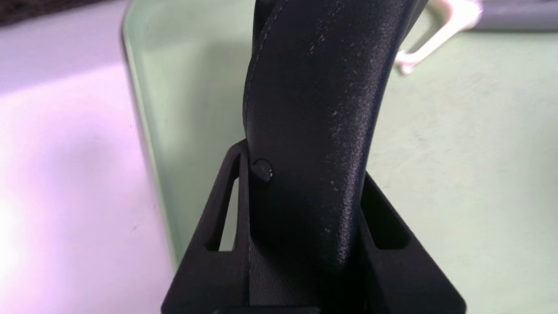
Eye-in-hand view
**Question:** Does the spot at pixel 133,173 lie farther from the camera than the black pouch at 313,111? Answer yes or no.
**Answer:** Yes

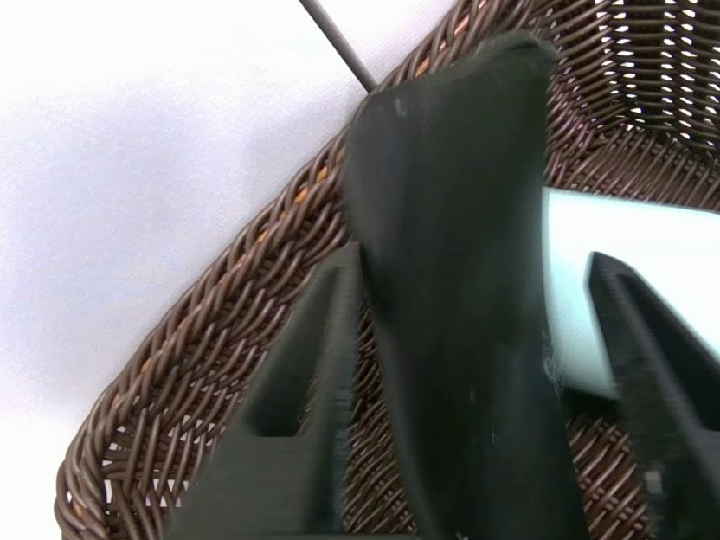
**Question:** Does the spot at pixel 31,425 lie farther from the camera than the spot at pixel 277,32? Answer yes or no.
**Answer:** Yes

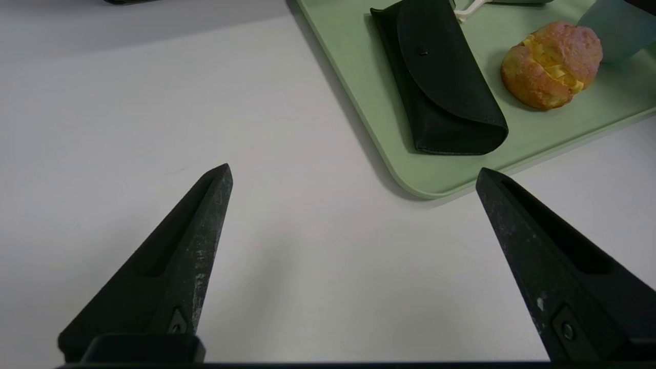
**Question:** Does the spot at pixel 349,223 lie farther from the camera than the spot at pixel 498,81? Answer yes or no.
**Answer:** No

